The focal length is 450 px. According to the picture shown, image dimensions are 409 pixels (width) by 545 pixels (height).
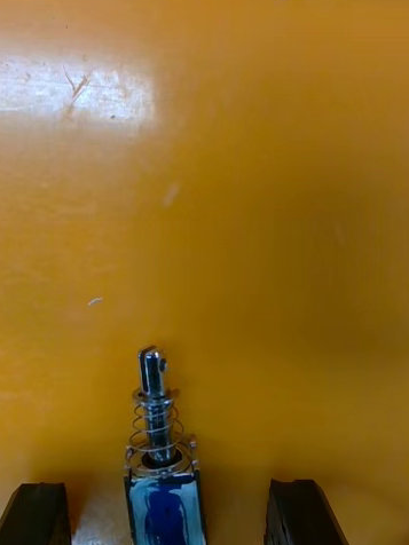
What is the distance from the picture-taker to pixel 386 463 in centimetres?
10.4

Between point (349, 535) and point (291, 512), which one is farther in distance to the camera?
point (349, 535)

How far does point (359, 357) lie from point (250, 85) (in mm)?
60

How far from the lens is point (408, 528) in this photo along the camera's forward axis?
0.352 ft

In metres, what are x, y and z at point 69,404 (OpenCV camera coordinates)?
(-0.029, 0.029, 0.096)

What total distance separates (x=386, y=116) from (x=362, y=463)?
0.075m

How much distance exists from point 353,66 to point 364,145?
1.5 cm

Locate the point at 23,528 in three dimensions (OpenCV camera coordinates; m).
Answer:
(-0.034, 0.049, 0.082)

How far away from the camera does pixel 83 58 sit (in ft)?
0.272

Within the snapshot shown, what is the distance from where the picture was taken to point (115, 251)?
0.296ft

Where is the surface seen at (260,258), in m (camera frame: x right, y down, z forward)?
(0.011, -0.003, 0.092)

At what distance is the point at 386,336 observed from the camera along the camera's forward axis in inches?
3.84

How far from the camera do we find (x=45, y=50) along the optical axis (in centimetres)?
8.2

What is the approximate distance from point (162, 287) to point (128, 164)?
0.083ft

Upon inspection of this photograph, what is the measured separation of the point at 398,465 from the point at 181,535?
51mm

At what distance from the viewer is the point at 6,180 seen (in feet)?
0.282

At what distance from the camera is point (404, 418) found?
0.334 ft

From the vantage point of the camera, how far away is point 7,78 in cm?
8.2
